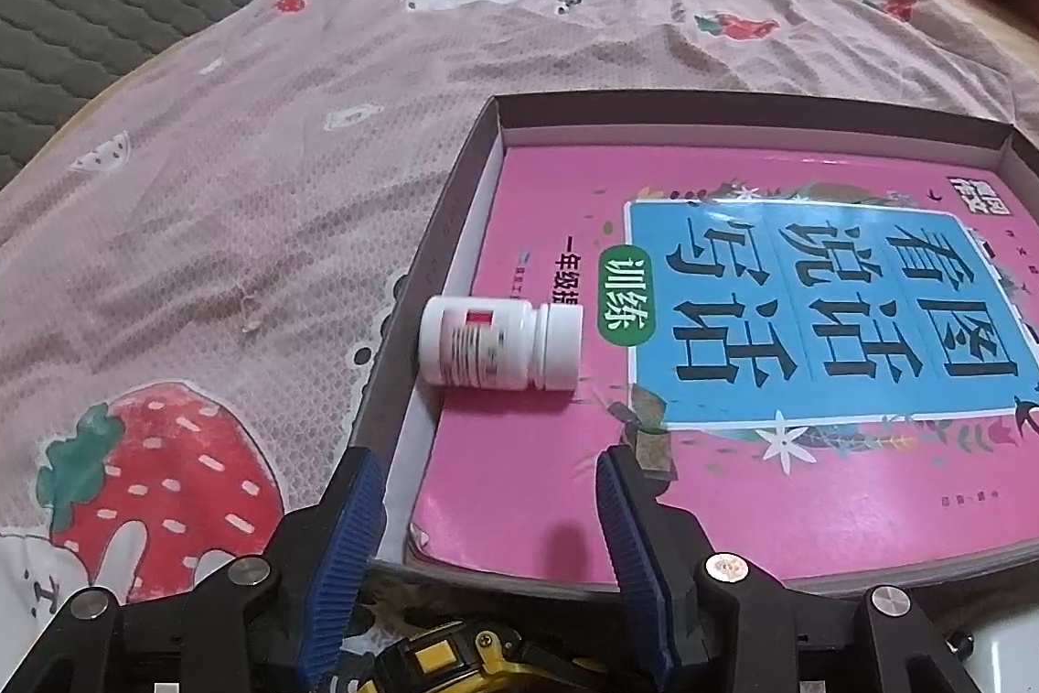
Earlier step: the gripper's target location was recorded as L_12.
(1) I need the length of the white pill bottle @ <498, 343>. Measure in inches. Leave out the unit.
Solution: 1.8
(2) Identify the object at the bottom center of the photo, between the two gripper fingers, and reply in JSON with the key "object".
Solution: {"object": "yellow and black tape measure"}
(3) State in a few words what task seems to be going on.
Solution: Robotic pick-and-place of small objects
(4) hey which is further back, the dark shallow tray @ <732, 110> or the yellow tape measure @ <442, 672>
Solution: dark shallow tray
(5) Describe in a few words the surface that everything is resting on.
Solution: Pink cloth with a strawberry print
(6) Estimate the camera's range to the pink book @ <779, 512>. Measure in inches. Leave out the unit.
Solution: 5.2
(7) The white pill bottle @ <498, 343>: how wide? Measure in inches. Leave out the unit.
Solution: 1.1
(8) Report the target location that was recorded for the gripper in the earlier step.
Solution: The recorded target location was L_12.
